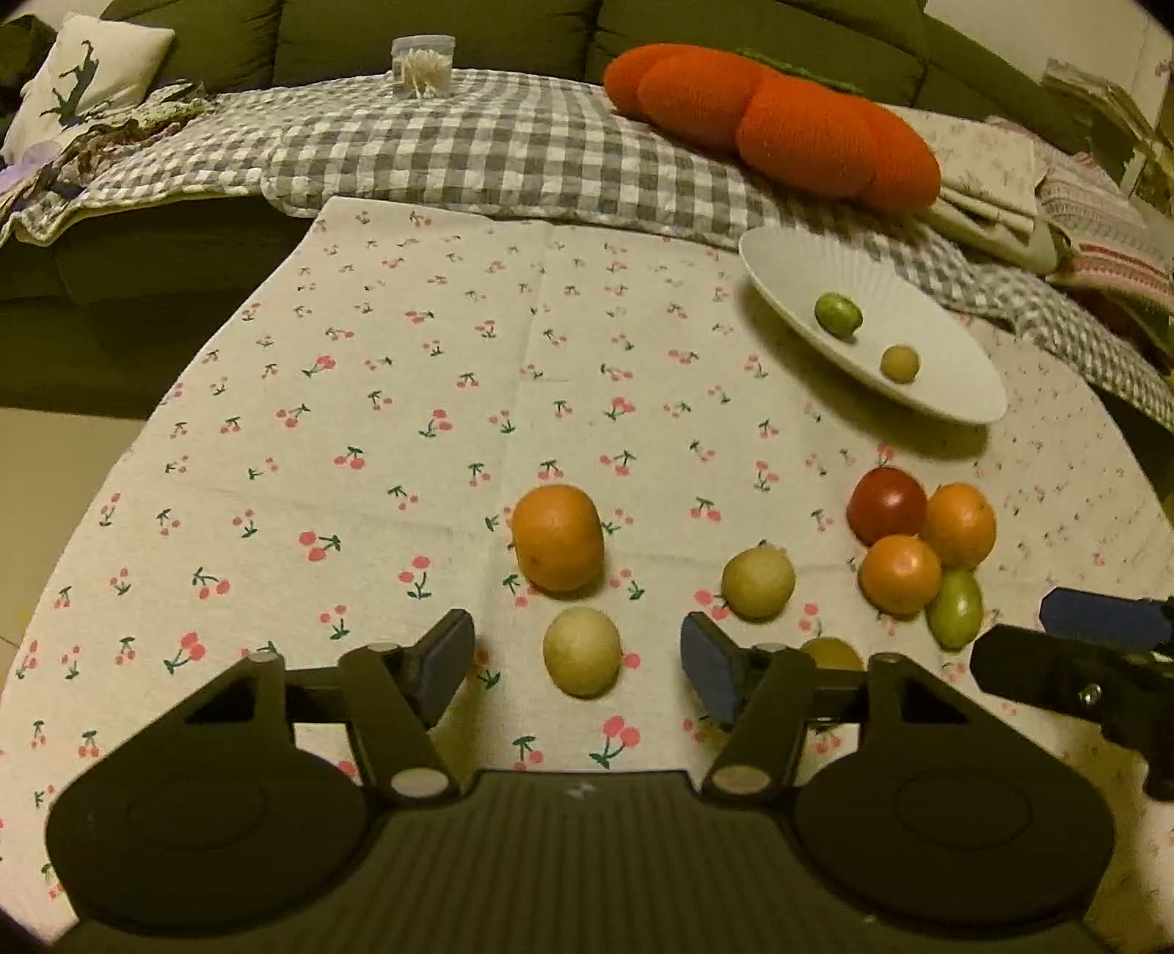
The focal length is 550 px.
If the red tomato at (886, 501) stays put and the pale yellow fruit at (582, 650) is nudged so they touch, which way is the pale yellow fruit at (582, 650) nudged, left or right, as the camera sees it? right
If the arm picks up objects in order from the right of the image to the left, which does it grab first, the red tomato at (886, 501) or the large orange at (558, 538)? the red tomato
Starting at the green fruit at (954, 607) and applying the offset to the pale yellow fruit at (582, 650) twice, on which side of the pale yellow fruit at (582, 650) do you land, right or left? left
